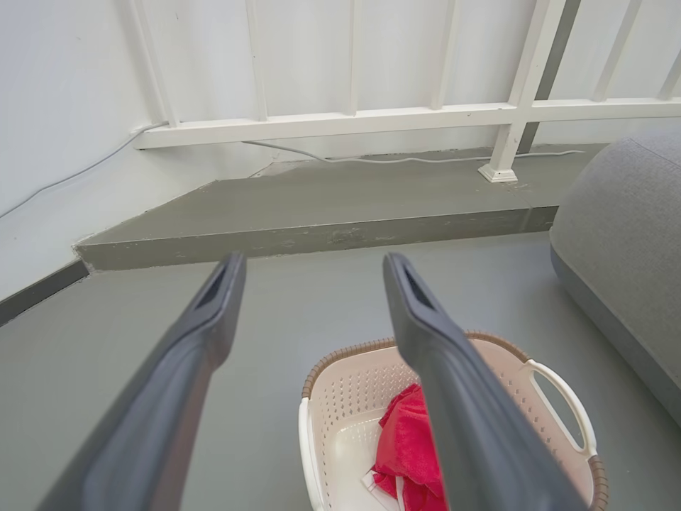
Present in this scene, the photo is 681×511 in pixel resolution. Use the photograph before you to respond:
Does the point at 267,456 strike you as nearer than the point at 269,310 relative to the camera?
Yes

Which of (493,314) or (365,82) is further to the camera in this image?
(365,82)

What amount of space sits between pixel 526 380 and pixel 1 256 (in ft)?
2.890

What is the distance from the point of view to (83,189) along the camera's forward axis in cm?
64.0

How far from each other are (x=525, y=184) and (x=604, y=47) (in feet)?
1.416

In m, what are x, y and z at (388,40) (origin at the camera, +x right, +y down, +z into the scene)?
(0.123, -0.554, 0.881)

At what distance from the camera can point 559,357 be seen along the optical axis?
614 millimetres

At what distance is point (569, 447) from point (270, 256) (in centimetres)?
59.8

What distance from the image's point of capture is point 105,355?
573mm

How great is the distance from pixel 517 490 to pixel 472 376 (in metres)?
0.021

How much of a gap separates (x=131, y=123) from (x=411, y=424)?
0.743 metres

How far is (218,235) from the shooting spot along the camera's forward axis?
2.386 feet

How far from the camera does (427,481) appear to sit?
415 millimetres

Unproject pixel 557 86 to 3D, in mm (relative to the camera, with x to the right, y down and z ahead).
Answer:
(612, -477, 1010)

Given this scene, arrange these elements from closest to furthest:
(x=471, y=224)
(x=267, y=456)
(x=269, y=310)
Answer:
(x=267, y=456), (x=269, y=310), (x=471, y=224)

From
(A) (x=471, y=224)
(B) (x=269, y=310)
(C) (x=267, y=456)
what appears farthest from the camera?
(A) (x=471, y=224)

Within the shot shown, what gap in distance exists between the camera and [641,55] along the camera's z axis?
0.869 m

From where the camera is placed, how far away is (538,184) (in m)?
0.918

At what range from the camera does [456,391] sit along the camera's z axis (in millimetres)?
69

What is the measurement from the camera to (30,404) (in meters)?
0.498

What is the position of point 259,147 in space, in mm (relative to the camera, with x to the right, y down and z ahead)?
(-226, -303, 946)

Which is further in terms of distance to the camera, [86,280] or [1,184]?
[86,280]

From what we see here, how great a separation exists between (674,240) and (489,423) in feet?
1.819
